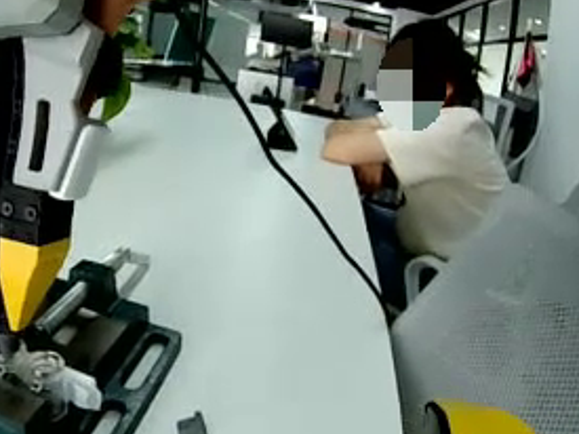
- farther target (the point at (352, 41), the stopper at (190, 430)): point at (352, 41)
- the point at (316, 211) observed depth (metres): 0.60
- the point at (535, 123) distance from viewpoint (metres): 2.53
